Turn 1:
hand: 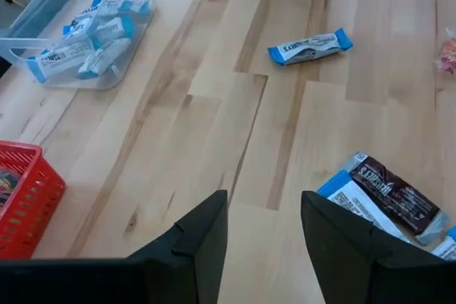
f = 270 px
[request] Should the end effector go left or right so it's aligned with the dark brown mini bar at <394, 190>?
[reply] right
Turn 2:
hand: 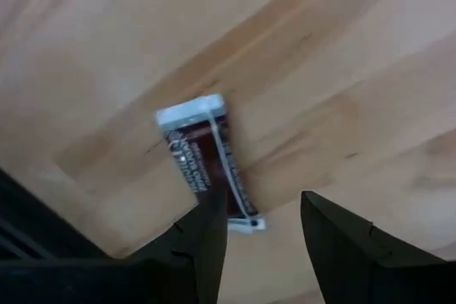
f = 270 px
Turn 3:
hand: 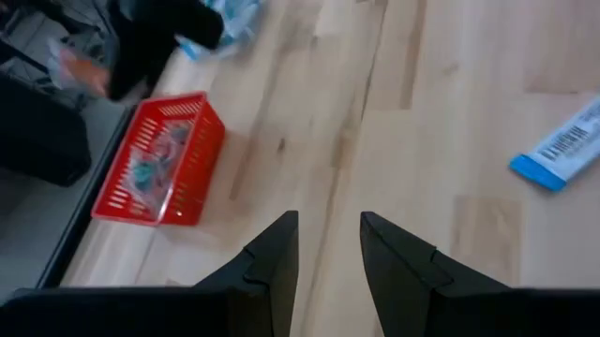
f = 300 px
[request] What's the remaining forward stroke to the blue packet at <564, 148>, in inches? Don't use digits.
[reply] four inches
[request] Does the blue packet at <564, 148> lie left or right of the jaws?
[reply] right
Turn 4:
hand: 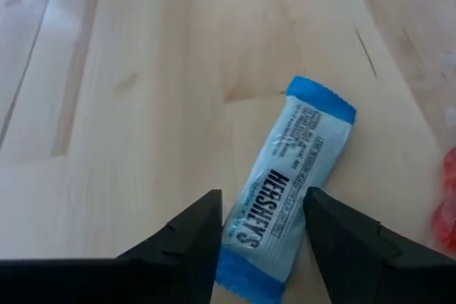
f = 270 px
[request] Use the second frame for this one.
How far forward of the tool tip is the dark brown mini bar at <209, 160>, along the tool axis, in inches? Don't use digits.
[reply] one inch
